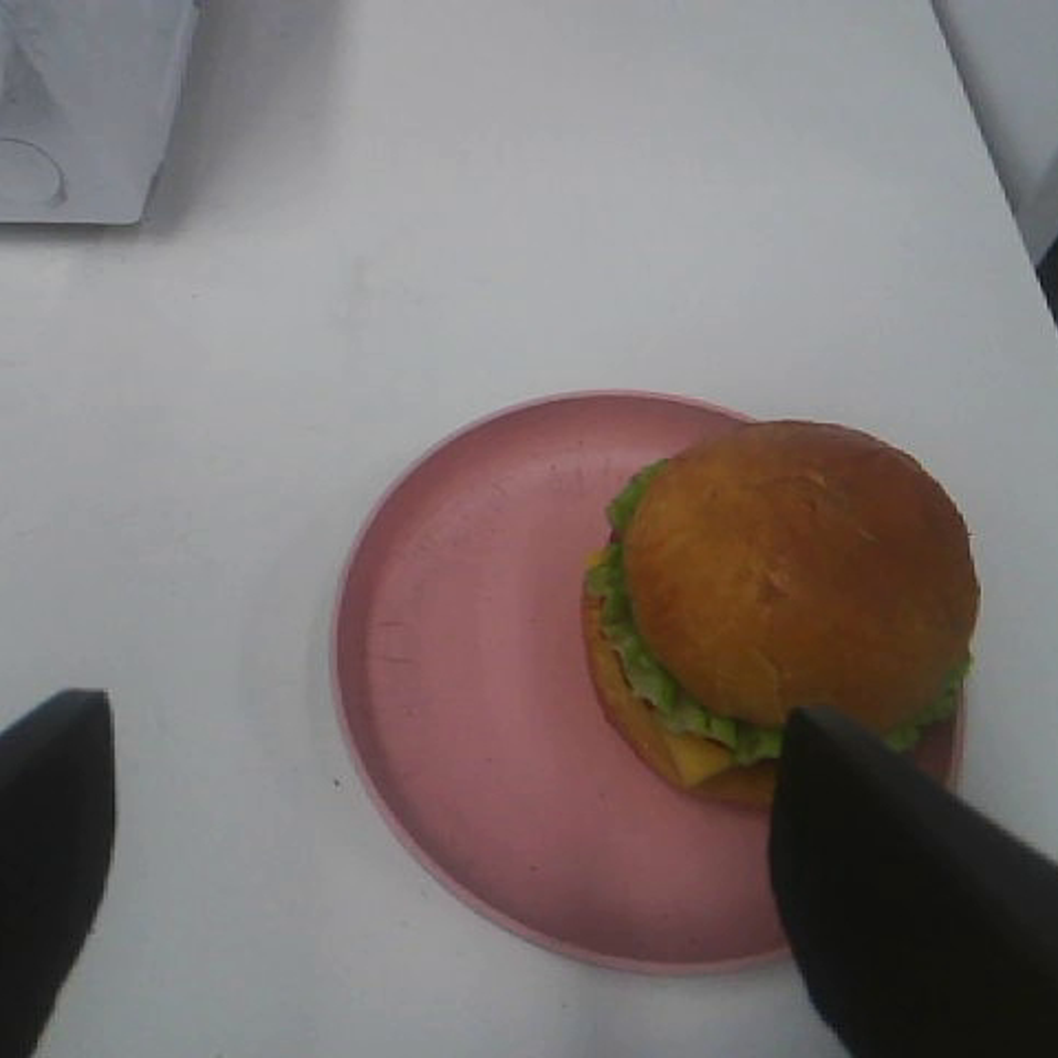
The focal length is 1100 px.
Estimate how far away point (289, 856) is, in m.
0.36
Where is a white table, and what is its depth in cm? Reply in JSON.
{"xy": [413, 219], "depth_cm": 51.4}
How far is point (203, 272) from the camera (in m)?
0.49
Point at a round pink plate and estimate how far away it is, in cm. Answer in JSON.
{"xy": [457, 664], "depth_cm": 38.6}
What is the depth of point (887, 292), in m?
0.49
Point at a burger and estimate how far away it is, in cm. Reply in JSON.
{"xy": [785, 607], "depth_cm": 29.7}
